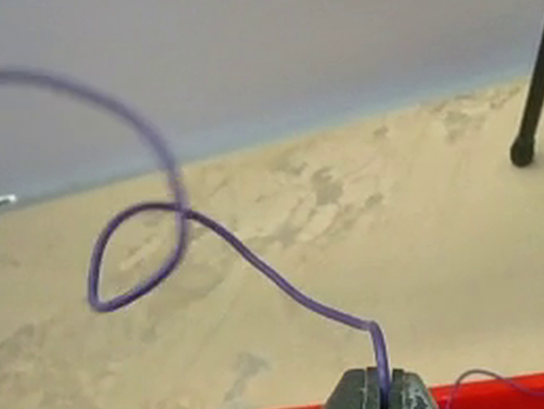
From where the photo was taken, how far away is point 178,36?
2.550ft

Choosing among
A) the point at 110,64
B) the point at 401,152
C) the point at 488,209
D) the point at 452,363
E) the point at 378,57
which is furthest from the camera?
the point at 110,64

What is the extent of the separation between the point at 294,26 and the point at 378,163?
143 millimetres

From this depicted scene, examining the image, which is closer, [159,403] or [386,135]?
[159,403]

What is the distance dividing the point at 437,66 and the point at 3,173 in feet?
1.606

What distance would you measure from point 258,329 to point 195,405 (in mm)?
75

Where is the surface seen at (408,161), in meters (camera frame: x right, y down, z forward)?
(0.114, -0.036, 0.694)

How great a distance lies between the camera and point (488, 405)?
0.430m

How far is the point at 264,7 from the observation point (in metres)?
0.741

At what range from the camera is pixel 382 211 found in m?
0.669

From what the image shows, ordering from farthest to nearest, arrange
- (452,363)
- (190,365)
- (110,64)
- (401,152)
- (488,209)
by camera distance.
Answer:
(110,64)
(401,152)
(190,365)
(488,209)
(452,363)

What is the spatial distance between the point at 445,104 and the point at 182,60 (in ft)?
0.810

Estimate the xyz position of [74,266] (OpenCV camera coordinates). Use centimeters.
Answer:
(-18.3, 6.0, 81.4)

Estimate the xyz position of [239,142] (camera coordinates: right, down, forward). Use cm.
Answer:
(-2.9, -5.8, 82.1)

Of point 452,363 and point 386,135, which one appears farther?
point 386,135

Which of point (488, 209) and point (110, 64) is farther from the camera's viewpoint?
point (110, 64)

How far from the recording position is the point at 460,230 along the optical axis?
61.8 centimetres

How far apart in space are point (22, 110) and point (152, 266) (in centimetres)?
23.4

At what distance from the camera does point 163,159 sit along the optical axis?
0.834m

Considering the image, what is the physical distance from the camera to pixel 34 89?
0.853 m

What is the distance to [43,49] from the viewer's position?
0.815 m

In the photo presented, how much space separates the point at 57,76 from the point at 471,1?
395 millimetres

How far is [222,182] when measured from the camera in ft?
2.602
